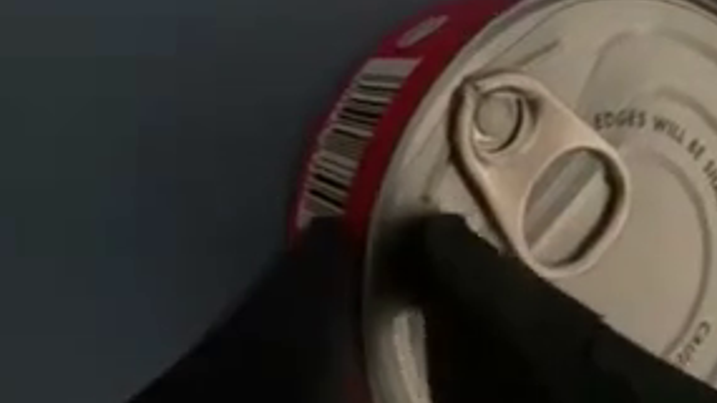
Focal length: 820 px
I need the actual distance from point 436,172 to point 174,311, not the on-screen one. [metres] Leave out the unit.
0.045
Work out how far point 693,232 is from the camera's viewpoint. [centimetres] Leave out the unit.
11.9
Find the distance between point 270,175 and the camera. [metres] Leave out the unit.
0.123
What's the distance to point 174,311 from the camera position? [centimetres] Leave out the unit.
12.1
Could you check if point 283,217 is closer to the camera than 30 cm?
Yes
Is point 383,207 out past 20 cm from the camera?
No
